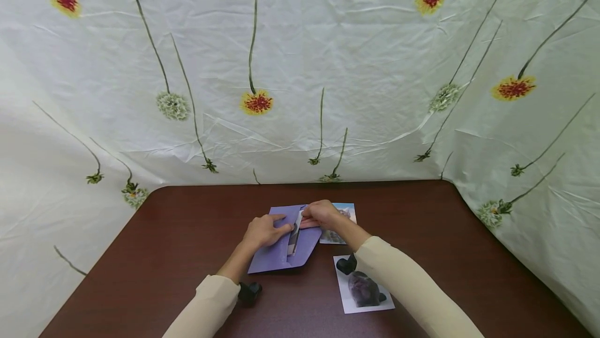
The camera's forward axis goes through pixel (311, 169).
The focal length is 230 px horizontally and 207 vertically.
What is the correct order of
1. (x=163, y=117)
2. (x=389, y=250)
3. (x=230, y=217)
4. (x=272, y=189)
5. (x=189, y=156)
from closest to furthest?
(x=389, y=250), (x=163, y=117), (x=189, y=156), (x=230, y=217), (x=272, y=189)

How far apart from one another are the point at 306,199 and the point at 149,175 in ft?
1.610

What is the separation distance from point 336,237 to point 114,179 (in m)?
0.594

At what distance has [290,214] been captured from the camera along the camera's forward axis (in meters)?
0.631

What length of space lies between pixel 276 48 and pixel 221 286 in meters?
0.481

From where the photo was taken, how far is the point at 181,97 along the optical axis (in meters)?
0.510

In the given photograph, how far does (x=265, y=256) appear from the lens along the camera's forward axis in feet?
1.688

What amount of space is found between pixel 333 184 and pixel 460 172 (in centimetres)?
40.7

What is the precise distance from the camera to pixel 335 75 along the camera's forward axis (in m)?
0.470

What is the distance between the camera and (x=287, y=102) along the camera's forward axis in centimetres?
51.0

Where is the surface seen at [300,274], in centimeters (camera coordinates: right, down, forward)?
(-2.6, 27.0, 52.5)

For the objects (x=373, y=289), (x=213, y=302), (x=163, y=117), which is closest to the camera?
(x=213, y=302)

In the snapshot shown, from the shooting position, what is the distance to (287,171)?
0.683 m

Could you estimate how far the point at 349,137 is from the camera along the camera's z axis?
1.909 feet

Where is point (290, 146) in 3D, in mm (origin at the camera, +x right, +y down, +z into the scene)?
(-56, -65, 596)

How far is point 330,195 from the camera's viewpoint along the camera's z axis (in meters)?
0.781

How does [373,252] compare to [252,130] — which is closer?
[373,252]

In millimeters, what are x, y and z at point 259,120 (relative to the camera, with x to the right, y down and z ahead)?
(-126, -131, 544)

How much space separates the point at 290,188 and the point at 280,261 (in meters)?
0.336

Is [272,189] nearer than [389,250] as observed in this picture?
No

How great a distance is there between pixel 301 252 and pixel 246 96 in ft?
1.326

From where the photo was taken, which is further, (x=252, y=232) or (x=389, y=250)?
(x=252, y=232)

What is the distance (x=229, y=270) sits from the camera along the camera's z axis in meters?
0.399
